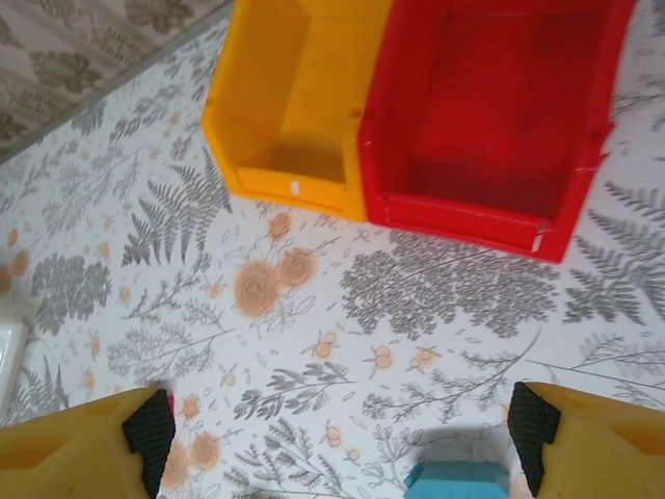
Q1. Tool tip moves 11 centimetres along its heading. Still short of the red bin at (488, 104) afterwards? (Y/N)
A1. Y

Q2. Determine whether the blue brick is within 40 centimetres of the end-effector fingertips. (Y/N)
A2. Y

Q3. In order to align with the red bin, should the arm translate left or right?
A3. right

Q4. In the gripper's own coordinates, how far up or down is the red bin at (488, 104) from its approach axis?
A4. up: 4.4 centimetres

